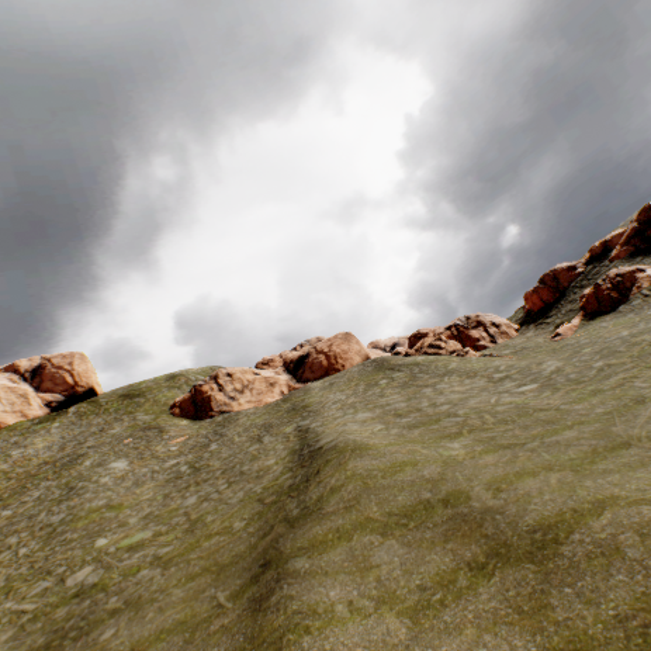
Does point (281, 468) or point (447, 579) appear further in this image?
point (281, 468)

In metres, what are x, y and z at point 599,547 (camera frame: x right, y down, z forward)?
(5.90, 4.80, 9.00)

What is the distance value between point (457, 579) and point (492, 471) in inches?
196

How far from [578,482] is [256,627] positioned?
30.8 ft

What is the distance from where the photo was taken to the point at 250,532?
18334 mm

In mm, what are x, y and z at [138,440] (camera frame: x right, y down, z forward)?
(-18295, 11641, 45623)

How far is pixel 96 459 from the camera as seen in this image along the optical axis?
42.2 metres

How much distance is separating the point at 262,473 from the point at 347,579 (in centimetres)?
1488

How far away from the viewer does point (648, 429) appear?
1389 centimetres

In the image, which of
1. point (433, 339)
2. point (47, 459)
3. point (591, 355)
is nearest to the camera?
point (591, 355)

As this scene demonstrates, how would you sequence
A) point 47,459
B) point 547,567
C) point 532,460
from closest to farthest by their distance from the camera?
1. point 547,567
2. point 532,460
3. point 47,459

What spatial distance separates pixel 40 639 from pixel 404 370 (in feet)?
93.7

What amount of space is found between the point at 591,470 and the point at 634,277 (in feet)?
103

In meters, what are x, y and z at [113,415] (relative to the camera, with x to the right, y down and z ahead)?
(-28.08, 12.35, 62.07)

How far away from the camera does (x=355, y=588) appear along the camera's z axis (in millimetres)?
11150

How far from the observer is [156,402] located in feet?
211

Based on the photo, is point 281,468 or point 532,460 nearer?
point 532,460

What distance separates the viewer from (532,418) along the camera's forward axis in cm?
1909

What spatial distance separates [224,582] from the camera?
48.8 ft

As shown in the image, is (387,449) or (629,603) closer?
(629,603)

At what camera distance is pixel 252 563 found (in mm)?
15038

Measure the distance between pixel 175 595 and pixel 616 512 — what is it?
14252mm

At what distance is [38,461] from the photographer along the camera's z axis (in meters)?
48.2
